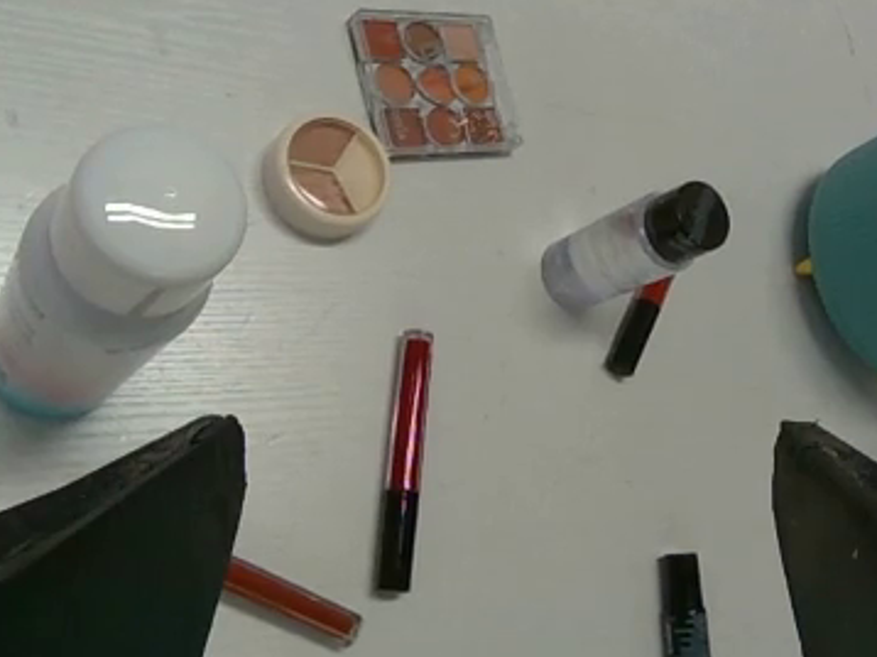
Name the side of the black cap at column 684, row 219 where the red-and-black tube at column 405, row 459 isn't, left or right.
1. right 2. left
1.
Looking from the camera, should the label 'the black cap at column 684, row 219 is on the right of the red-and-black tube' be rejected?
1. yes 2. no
2.
